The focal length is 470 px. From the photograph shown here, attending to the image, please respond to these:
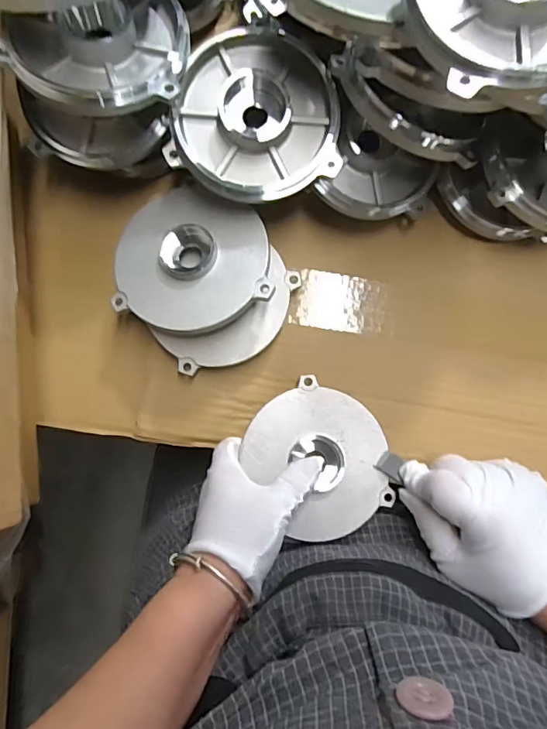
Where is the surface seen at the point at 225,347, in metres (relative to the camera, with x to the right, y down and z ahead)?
(-0.037, -0.013, 0.360)

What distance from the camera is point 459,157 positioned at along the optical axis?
1.027 feet

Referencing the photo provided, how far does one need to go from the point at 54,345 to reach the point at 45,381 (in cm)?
3.0

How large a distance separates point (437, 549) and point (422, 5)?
324 millimetres

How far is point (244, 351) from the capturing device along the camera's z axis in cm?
36.1

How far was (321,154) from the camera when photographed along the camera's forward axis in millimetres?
321

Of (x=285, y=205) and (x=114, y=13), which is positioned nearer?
(x=114, y=13)

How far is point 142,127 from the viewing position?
33.1cm

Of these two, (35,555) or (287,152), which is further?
(35,555)

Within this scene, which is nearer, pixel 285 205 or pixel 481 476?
pixel 481 476

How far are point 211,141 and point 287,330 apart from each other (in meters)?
0.147

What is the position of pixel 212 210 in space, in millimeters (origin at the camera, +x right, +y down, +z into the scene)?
(-45, -114, 347)

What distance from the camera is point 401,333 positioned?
0.382m

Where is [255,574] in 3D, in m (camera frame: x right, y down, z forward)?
(-0.011, 0.129, 0.287)

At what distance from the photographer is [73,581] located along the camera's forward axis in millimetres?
1062

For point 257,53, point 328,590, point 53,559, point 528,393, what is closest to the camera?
point 328,590

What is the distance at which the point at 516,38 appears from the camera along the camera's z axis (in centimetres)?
23.4

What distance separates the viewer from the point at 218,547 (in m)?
0.291

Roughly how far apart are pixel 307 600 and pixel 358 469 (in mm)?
105

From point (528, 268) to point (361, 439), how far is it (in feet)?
0.644

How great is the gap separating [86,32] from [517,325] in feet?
1.220

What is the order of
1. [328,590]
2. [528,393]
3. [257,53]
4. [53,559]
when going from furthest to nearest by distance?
[53,559] → [528,393] → [257,53] → [328,590]

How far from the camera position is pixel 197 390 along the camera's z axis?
1.237 feet
